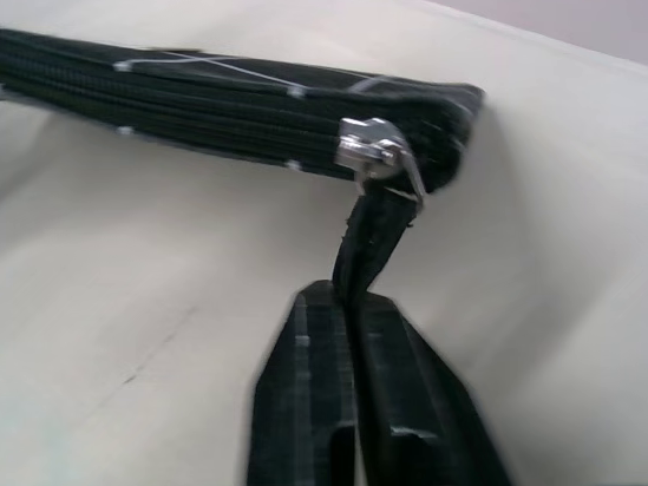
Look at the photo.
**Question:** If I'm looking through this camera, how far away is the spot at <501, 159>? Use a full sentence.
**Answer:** In camera coordinates, the spot at <501, 159> has a depth of 180 millimetres.

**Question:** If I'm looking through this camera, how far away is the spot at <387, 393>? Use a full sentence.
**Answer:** In camera coordinates, the spot at <387, 393> has a depth of 64 millimetres.

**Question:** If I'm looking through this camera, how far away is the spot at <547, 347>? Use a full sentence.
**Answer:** In camera coordinates, the spot at <547, 347> has a depth of 133 millimetres.

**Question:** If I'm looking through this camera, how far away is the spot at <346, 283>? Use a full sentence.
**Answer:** In camera coordinates, the spot at <346, 283> has a depth of 90 millimetres.

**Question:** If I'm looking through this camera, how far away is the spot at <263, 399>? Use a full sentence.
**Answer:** In camera coordinates, the spot at <263, 399> has a depth of 64 millimetres.

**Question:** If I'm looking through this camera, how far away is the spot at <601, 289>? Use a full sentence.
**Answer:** In camera coordinates, the spot at <601, 289> has a depth of 142 millimetres.

